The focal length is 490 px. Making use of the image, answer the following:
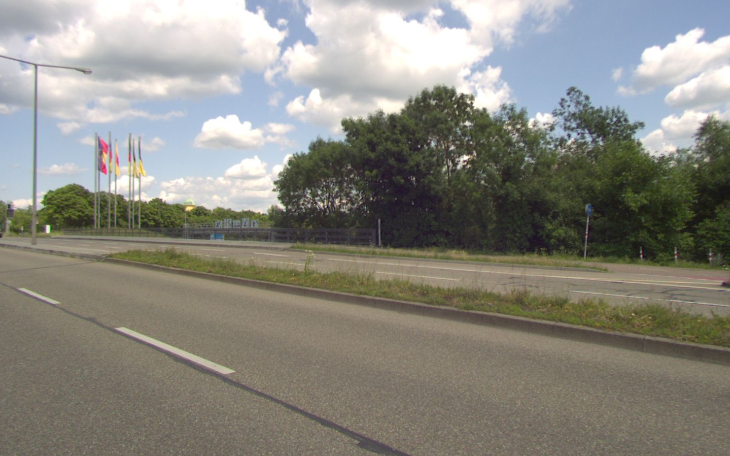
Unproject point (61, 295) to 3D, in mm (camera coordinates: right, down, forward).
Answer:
(-5849, 1260, 9598)

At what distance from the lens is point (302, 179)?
106 feet

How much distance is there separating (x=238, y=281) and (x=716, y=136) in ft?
102

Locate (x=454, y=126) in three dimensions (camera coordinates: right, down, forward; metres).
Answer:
(5.08, -5.62, 27.71)

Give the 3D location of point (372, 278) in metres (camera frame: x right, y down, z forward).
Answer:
(0.14, 0.95, 9.57)

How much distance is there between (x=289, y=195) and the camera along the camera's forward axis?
3548 centimetres

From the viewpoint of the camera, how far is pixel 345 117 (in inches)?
1263

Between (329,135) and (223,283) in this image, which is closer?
(223,283)

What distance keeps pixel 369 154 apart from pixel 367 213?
10.3 m

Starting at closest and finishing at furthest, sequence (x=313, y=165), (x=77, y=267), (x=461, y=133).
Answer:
(x=77, y=267), (x=461, y=133), (x=313, y=165)

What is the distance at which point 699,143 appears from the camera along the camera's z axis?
2965 centimetres

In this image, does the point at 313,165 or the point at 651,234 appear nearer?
the point at 651,234

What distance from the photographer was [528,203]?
2709 cm

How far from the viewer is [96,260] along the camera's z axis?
1792 cm

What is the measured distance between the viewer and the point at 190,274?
12.7 metres

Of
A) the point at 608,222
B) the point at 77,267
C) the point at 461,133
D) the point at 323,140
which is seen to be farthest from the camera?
the point at 323,140

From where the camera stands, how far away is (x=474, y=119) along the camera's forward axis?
96.2 ft

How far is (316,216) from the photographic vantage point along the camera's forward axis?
35.8m

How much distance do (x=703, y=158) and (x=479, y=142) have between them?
47.0ft

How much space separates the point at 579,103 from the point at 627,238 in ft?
68.0

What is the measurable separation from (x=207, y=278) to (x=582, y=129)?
37378 mm

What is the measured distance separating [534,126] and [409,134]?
6952mm

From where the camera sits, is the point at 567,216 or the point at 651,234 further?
the point at 567,216
